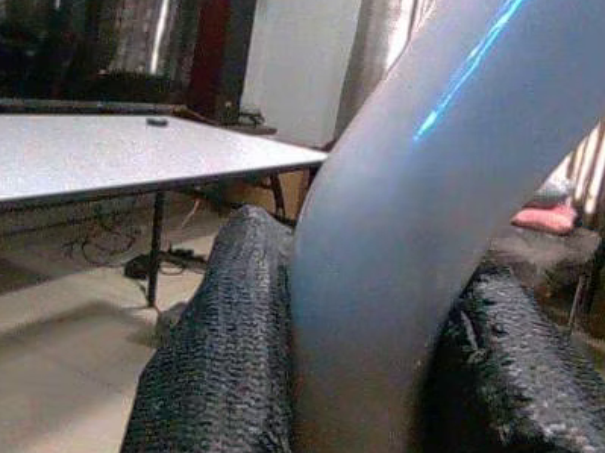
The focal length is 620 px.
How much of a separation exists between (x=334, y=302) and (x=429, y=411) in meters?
0.019

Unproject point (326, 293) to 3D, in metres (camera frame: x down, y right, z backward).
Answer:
(0.008, 0.003, -0.073)

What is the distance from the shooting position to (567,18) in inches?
2.57

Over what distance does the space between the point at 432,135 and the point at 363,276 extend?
18mm

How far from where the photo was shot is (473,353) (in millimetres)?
69

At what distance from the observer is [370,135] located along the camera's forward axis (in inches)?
2.85

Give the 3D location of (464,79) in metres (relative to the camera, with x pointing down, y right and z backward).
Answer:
(-0.016, 0.018, -0.067)

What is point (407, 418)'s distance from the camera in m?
0.076

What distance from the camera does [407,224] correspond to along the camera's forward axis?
0.224ft

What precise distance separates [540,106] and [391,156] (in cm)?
1.7

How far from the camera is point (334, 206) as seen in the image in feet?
0.238

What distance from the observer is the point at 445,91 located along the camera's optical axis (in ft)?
0.223

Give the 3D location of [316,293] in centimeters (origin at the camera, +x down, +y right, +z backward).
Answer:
(0.8, 0.2, -7.4)

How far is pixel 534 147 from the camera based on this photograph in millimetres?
68

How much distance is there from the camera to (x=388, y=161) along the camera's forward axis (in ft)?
0.228
